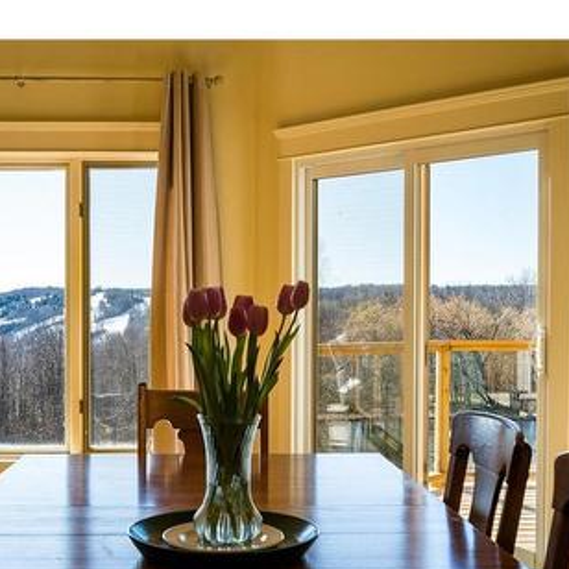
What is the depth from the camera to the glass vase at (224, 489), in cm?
140.4
